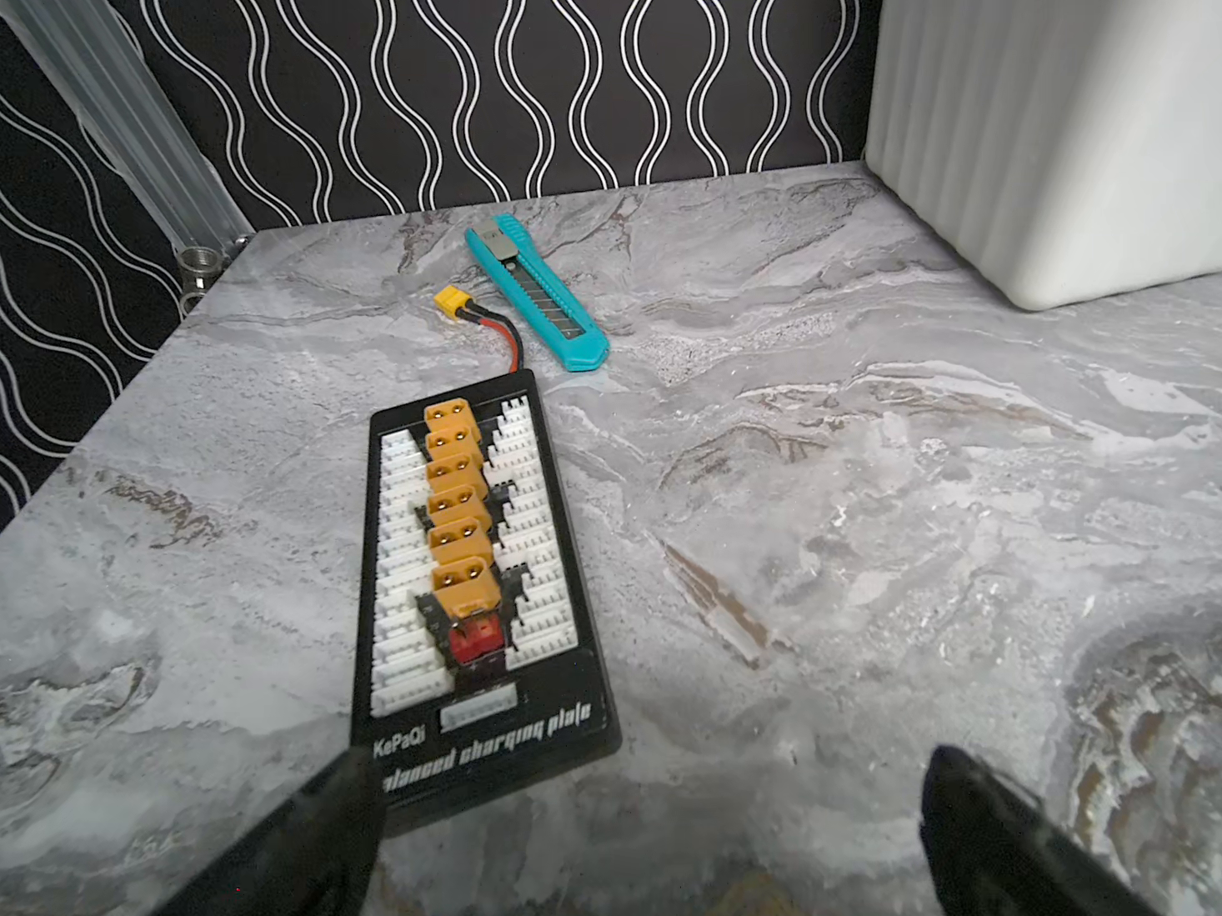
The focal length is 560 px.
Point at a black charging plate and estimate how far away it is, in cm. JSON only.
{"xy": [442, 772], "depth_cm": 13.9}
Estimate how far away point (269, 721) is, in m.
0.17
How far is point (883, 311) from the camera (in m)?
0.27
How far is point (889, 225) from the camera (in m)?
0.31
